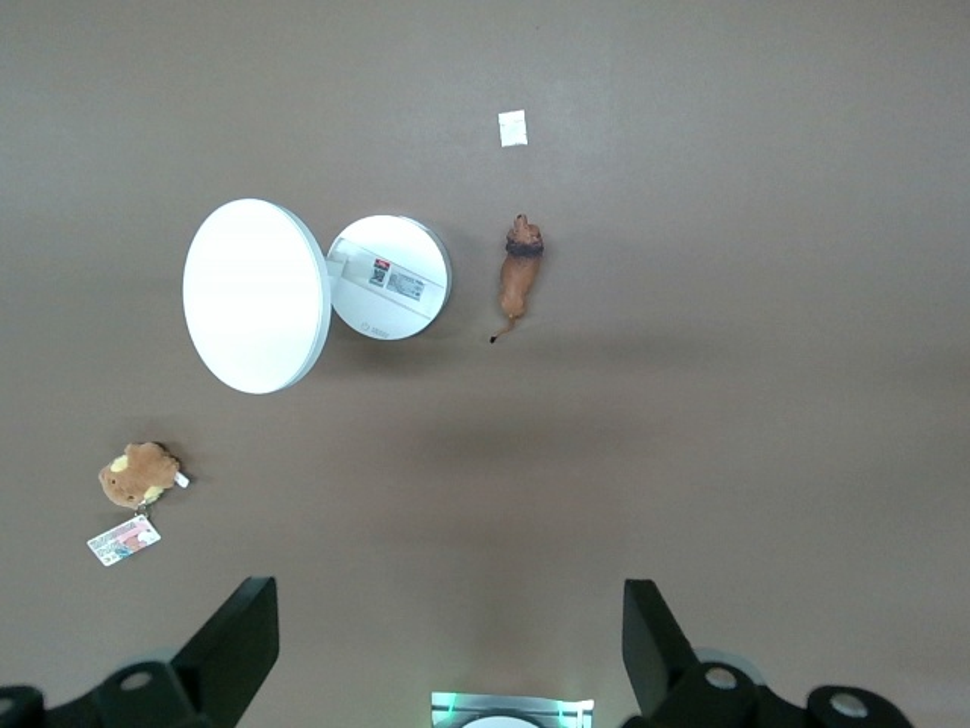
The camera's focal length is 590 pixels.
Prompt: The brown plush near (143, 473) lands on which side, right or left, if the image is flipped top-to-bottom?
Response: Left.

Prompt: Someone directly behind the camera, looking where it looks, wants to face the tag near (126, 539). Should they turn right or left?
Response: Left.

